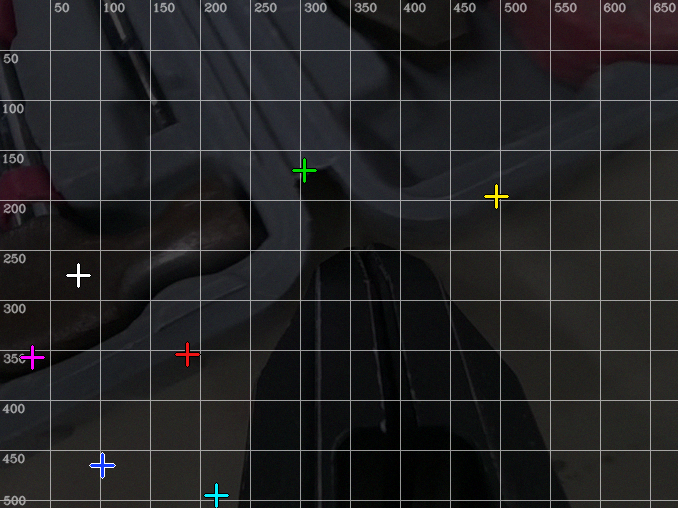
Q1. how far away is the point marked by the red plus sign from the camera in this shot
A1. I'd estimate 8.4 cm.

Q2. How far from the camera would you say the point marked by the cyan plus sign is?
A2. That's 9.2 cm.

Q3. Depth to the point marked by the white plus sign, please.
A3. Roughly 8.9 cm.

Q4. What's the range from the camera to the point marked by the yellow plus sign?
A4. It's 9.2 cm away.

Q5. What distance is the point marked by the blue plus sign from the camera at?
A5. 9.4 cm from the camera.

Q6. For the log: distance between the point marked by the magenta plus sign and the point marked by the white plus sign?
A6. I'd say 1.5 cm.

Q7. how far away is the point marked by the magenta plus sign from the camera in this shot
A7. The depth is 8.4 cm.

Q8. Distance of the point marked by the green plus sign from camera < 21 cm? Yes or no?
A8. Yes.

